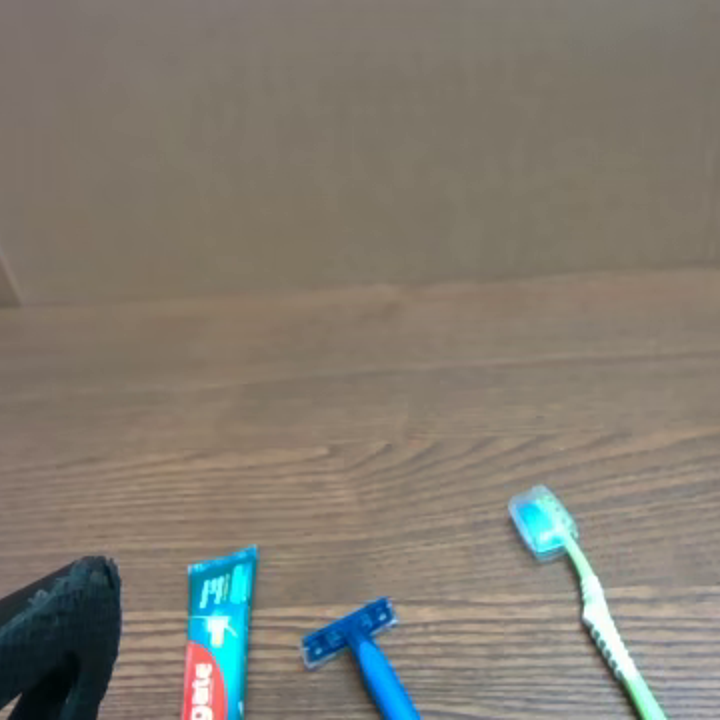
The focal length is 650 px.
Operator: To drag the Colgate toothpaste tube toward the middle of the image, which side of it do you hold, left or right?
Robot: right
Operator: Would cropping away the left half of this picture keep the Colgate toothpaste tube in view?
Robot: no
